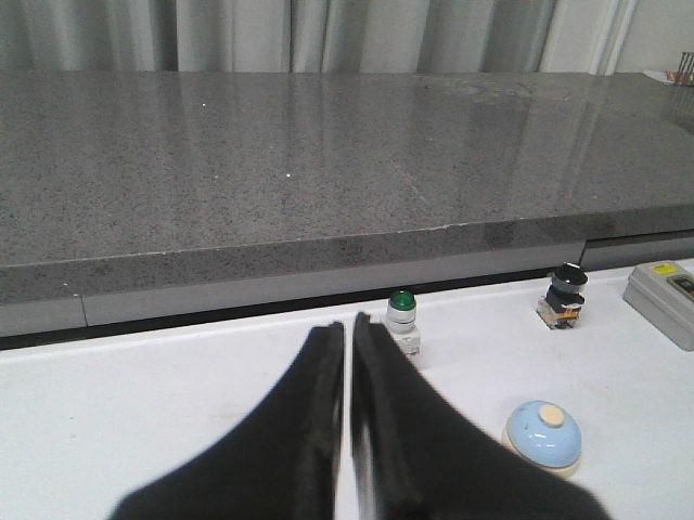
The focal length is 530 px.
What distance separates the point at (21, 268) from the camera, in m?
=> 0.463m, roughly.
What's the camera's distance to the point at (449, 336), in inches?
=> About 22.5in from the camera.
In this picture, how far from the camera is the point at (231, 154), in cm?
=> 70.7cm from the camera.
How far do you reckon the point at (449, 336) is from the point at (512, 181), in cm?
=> My estimate is 24.4cm.
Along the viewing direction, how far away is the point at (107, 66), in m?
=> Close to 1.022m.
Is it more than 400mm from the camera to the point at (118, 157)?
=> Yep
